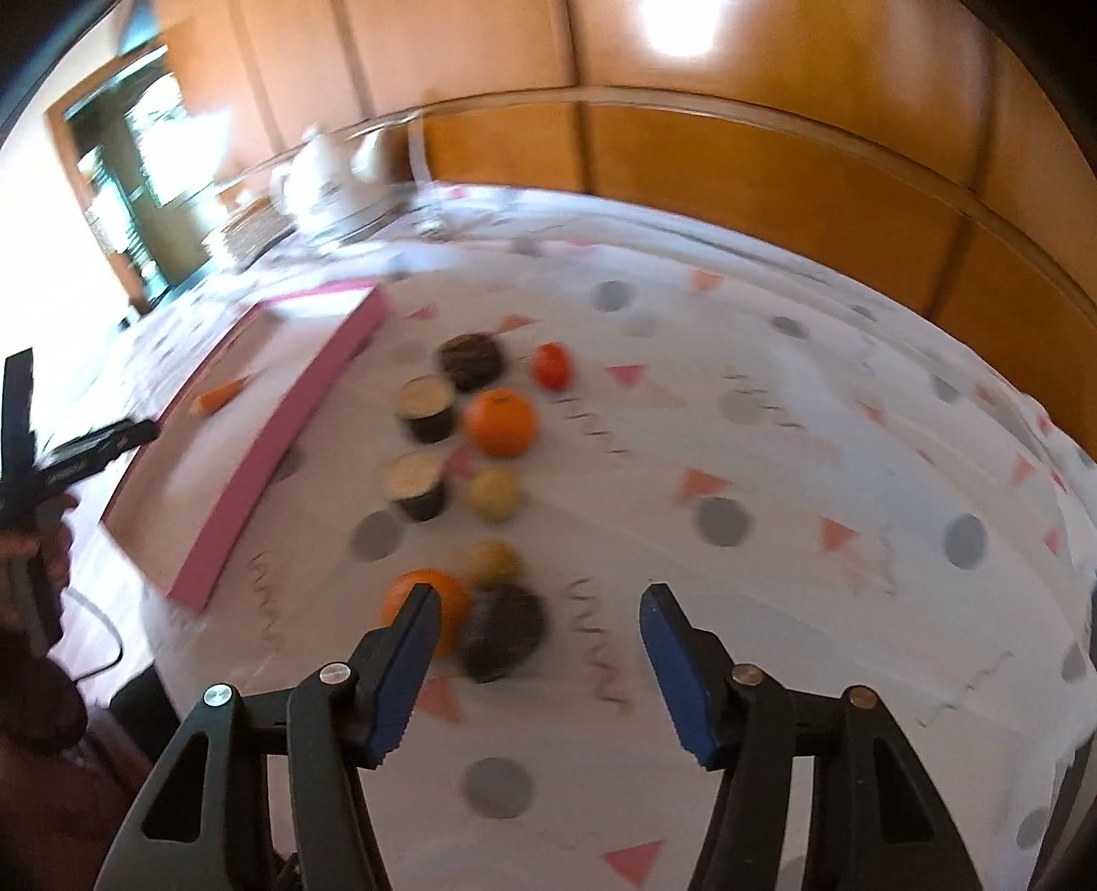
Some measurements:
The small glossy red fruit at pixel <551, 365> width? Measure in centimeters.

2.8 centimeters

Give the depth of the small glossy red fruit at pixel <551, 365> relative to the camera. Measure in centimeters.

25.6 centimeters

